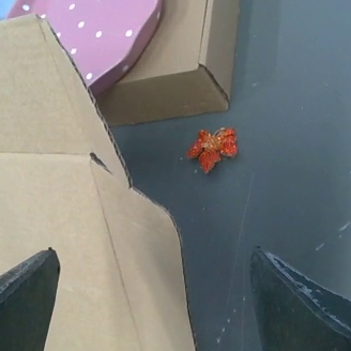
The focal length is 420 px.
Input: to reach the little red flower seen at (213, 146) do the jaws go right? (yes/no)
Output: Yes.
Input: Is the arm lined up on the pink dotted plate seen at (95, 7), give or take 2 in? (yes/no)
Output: No.
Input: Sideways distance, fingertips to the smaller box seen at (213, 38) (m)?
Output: Right 0.045 m.
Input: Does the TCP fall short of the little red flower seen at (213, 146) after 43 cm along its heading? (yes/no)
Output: No.
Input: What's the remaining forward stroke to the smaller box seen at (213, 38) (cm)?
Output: 24.5 cm.
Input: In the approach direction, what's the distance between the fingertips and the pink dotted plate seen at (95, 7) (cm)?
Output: 32.1 cm.
